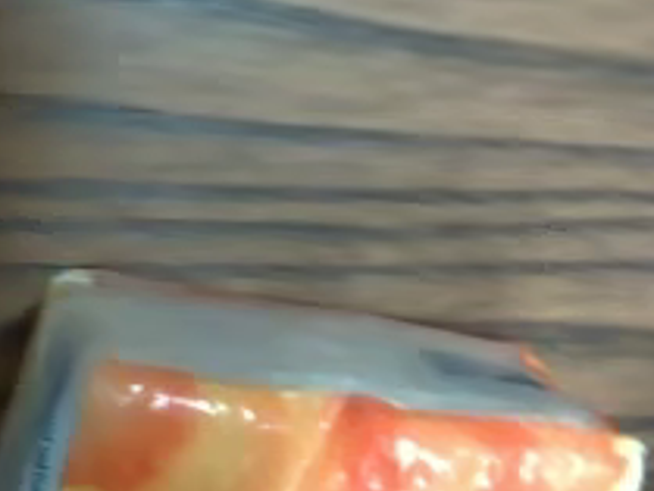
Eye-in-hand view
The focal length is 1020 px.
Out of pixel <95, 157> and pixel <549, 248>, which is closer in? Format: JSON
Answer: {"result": "pixel <95, 157>"}
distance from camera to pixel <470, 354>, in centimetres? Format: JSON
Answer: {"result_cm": 11.4}
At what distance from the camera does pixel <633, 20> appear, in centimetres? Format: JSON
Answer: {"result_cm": 11.6}
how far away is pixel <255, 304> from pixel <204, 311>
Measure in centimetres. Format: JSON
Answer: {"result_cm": 0.6}
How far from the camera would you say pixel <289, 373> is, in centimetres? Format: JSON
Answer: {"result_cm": 9.6}
